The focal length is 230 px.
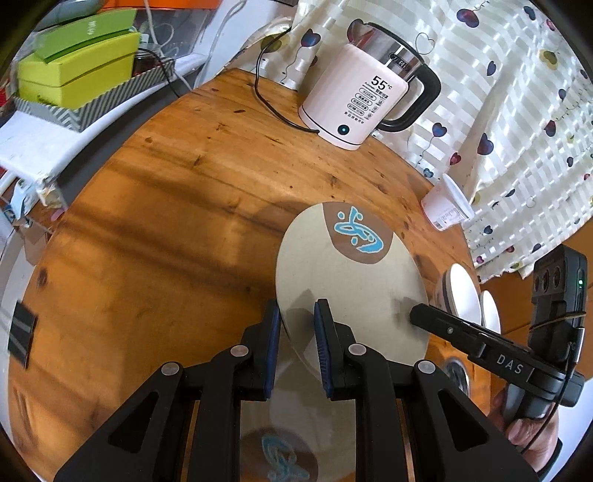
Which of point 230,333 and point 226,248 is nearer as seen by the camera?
point 230,333

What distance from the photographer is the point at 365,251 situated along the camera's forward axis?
0.182 meters

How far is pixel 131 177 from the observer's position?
0.177m

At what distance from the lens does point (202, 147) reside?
0.775ft

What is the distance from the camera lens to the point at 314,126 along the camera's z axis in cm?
36.7

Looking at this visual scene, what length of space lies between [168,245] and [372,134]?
548mm

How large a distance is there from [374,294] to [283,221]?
0.400ft

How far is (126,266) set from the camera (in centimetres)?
14.5

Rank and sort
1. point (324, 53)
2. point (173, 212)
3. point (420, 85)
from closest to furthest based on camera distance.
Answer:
point (173, 212) → point (420, 85) → point (324, 53)

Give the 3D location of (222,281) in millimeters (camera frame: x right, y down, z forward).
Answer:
(-60, 28, 181)

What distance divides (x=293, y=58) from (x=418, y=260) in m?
0.494

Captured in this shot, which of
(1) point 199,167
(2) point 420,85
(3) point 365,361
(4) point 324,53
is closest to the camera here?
(3) point 365,361

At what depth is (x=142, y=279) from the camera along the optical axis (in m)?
0.148

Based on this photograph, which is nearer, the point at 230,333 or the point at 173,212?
the point at 230,333

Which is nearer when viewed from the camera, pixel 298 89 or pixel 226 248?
pixel 226 248

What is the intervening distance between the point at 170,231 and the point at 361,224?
165 mm

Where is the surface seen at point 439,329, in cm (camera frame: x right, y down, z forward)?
(11.4, 6.3, 14.4)

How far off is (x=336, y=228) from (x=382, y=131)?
0.476 m

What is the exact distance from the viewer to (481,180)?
0.466 meters

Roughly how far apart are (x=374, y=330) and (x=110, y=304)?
0.662 ft

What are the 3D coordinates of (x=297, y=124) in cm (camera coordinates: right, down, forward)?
(0.5, -22.0, 36.3)

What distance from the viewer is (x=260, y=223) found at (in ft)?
0.740

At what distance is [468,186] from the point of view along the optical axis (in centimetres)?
51.6
